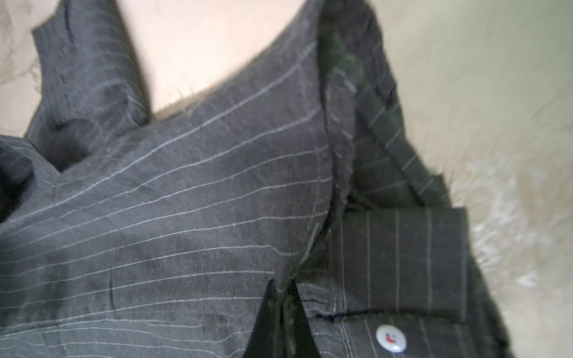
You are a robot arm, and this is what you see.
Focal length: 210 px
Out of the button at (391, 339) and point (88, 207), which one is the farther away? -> Point (88, 207)
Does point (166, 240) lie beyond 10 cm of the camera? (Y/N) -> Y
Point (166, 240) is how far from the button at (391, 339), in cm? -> 14.2 cm
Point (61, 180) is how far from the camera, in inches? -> 6.4 in
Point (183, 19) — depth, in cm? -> 15.1 cm
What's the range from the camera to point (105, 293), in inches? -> 6.5 in
